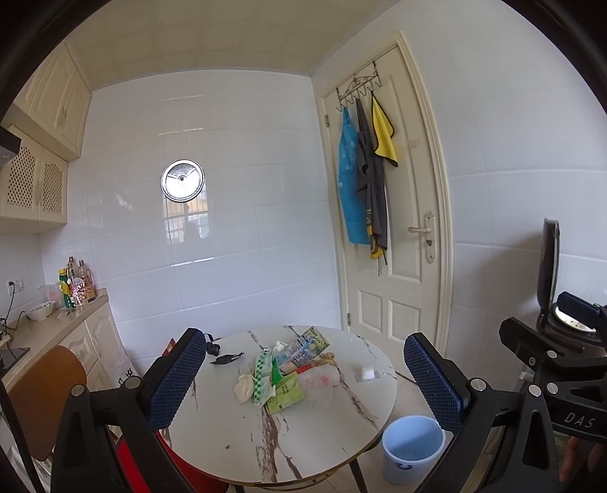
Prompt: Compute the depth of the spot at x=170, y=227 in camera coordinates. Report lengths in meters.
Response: approximately 1.22 m

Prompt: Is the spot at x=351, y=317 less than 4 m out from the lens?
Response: yes

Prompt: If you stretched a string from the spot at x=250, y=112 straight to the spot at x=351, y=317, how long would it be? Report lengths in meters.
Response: approximately 1.62 m

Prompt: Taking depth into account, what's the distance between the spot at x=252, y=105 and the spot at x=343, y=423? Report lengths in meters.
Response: approximately 1.72 m

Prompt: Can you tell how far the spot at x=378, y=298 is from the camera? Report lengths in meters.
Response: approximately 1.40 m

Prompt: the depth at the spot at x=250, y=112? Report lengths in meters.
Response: approximately 1.35 m

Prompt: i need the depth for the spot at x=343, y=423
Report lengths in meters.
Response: approximately 0.32 m

